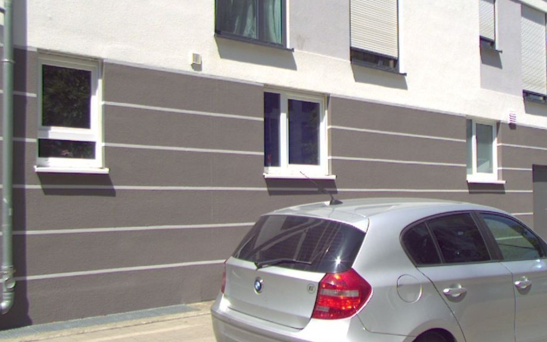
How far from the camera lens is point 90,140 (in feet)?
24.0

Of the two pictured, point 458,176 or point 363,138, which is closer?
point 363,138

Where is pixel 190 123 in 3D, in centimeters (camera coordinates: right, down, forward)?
(-112, -62, 808)

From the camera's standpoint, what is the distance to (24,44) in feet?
22.2

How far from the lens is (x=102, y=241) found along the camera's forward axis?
7.23 metres

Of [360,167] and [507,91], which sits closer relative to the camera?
[360,167]

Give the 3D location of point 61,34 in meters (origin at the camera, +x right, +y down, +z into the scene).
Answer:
(-2.48, -1.54, 7.06)

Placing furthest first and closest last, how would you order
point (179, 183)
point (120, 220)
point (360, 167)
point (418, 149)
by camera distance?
point (418, 149), point (360, 167), point (179, 183), point (120, 220)

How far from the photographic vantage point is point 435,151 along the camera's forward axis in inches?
451

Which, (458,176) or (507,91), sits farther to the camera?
(507,91)

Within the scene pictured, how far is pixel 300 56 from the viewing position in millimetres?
9361

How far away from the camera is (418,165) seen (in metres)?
11.1

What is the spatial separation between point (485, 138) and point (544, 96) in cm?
293

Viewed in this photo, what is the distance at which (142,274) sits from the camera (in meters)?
7.53

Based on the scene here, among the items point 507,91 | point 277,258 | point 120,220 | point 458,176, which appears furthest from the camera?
point 507,91

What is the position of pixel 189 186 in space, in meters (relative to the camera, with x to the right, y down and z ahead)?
(-1.12, 0.20, 8.04)

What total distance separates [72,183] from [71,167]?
195mm

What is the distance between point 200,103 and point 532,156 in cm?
914

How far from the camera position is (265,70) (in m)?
8.95

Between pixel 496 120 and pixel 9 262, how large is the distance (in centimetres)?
1053

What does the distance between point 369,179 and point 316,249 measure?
5919 mm

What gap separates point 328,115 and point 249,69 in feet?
5.74

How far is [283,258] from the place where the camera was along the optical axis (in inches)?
180
